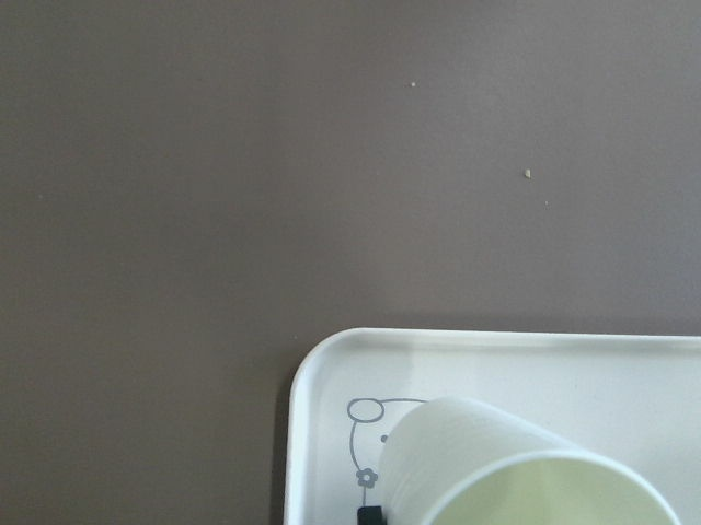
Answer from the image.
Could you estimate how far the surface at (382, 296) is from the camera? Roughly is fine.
Somewhere near 0.26 m.
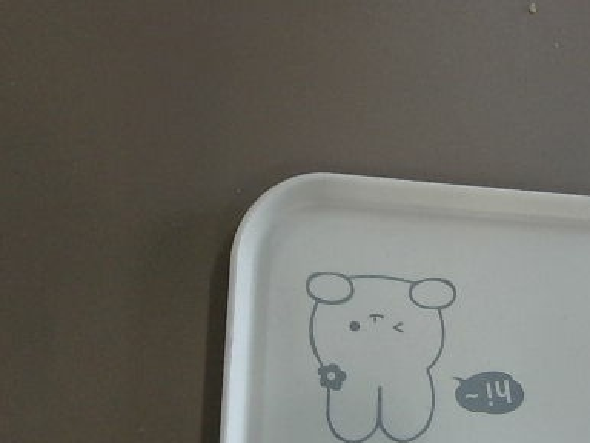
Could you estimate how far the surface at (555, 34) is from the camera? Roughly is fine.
Somewhere near 0.31 m.
